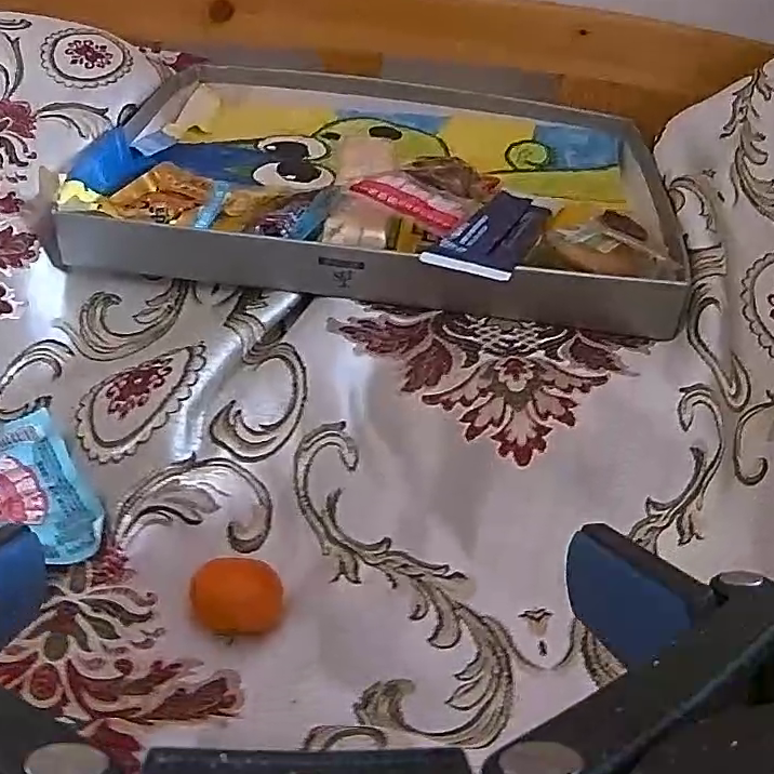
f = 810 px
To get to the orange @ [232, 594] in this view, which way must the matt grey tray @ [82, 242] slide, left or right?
right

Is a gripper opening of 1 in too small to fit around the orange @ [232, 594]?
Yes.

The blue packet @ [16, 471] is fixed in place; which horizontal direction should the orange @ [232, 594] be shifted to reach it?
left

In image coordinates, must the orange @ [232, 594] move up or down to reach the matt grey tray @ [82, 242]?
up

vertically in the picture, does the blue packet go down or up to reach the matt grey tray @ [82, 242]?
up

